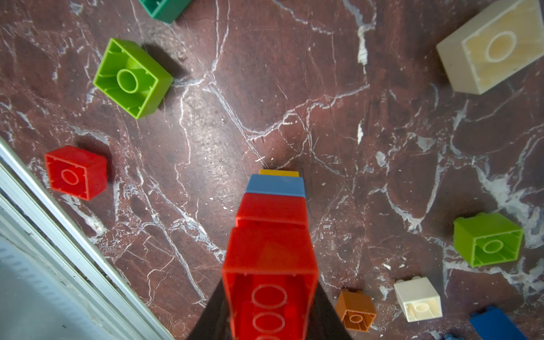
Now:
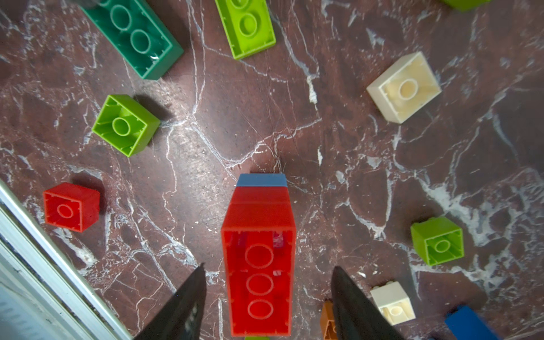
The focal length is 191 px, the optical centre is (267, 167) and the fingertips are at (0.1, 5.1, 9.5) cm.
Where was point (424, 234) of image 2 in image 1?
[474, 232]
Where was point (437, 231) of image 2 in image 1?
[491, 230]
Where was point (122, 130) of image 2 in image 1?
[129, 85]
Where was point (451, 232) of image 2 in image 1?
[508, 232]
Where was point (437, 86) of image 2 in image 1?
[542, 44]
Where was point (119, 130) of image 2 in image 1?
[126, 85]
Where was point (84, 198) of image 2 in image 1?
[89, 164]
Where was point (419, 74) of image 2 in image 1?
[523, 25]
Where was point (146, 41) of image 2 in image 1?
out of view
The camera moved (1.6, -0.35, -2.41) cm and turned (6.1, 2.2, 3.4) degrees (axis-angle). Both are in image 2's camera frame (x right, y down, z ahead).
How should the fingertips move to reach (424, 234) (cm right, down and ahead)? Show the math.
Same point in image 1: (474, 232)
Lens distortion: small
With the camera's turn undone = (474, 232) rotated by (-6.1, -2.2, -3.4) degrees = (470, 240)
Shift in x = 470 - 424 = 46 px
Pixels from centre = 470 - 267 = 203 px
Depth = (focal length * move right - pixels from centre * move ahead) / shift = (191 * 1.6 - 203 * (-2.41)) / 46 = (305.6 - (-489.23)) / 46 = 794.83 / 46 = 17.3 cm
Right of the camera: about 14.3 cm
Down from the camera: about 5.7 cm
From the fingertips = (right, down, depth) - fingertips = (14.3, 5.7, 17.3) - (0.1, 5.1, 9.5) = (14.2, 0.6, 7.8) cm
Between the fingers? no
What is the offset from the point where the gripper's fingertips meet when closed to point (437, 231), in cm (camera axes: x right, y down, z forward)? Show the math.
Same point in image 1: (491, 230)
Lens distortion: small
With the camera's turn undone = (491, 230) rotated by (-6.1, -2.2, -3.4) degrees = (486, 237)
Shift in x = 486 - 437 = 49 px
Pixels from centre = 486 - 267 = 219 px
Depth = (focal length * move right - pixels from centre * move ahead) / shift = (191 * 1.6 - 219 * (-2.41)) / 49 = (305.6 - (-527.79)) / 49 = 833.39 / 49 = 17.0 cm
Right of the camera: about 15.2 cm
Down from the camera: about 5.4 cm
From the fingertips = (right, down, depth) - fingertips = (15.2, 5.4, 17.0) - (0.1, 5.1, 9.5) = (15.1, 0.3, 7.5) cm
Between the fingers? no
